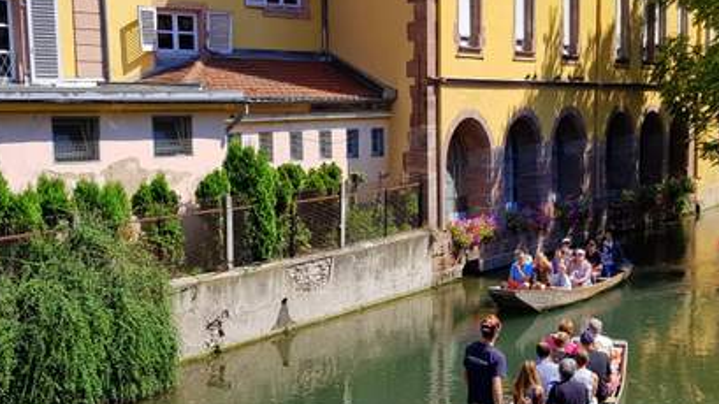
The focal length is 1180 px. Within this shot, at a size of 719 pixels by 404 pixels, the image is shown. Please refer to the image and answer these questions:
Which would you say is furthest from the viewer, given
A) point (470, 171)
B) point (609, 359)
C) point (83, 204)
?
point (470, 171)

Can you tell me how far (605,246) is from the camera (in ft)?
80.7

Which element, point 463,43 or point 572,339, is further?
point 463,43

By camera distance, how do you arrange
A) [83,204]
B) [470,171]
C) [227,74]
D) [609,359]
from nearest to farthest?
[609,359] → [83,204] → [227,74] → [470,171]

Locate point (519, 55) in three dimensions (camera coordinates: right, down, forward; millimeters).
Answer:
(3797, -3476, 28339)

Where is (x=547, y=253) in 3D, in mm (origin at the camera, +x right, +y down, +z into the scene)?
(4552, 1258, 28645)

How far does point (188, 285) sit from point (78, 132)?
3213 millimetres

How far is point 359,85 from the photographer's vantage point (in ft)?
83.8

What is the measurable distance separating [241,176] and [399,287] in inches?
195

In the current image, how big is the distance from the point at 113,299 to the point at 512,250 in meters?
14.2

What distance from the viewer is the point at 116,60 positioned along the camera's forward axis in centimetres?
2236

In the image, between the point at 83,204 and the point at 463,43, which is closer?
the point at 83,204

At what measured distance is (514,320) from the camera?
2142cm

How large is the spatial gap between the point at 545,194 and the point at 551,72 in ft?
9.93

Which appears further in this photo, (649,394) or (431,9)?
(431,9)

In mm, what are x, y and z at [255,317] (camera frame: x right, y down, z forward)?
(-1710, 1899, 19432)

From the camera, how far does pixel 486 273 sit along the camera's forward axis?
26332mm

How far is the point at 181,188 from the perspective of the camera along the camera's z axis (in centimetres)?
2041

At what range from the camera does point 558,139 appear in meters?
31.6

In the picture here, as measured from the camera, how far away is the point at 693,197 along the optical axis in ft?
122

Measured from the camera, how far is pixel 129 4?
74.3 ft

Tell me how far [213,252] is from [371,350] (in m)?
3.06

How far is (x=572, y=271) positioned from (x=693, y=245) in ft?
30.6
